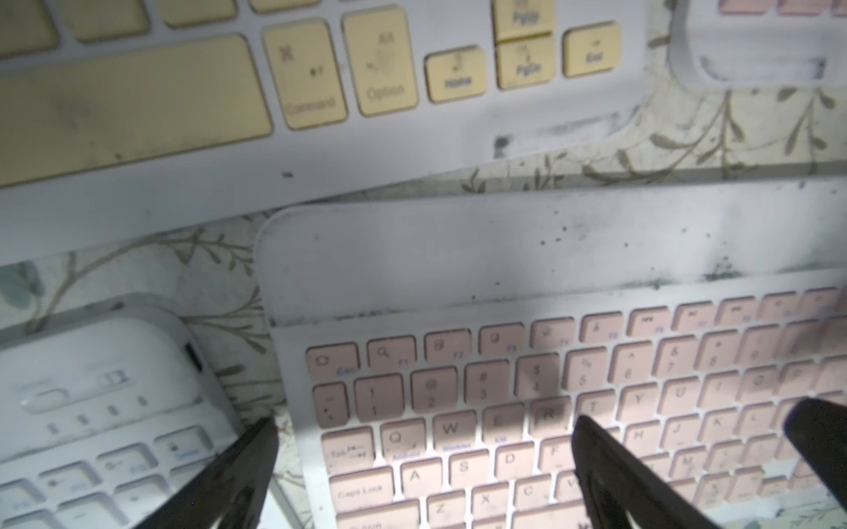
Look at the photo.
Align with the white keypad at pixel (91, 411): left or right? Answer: left
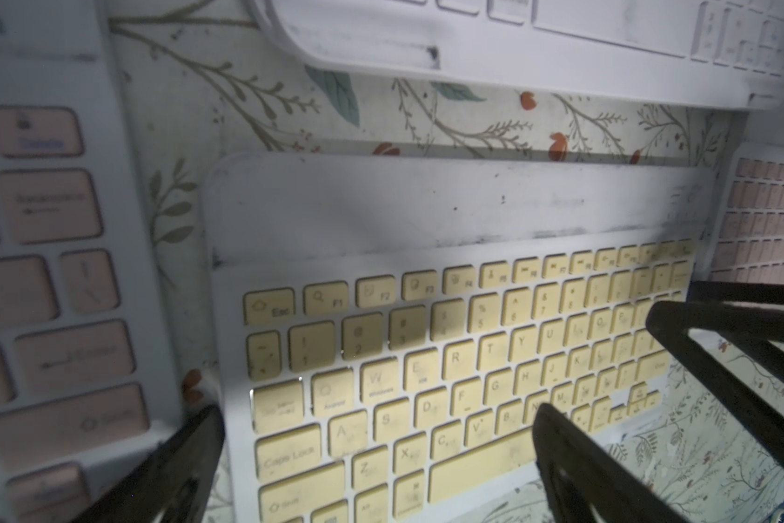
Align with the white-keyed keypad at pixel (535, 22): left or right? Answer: right
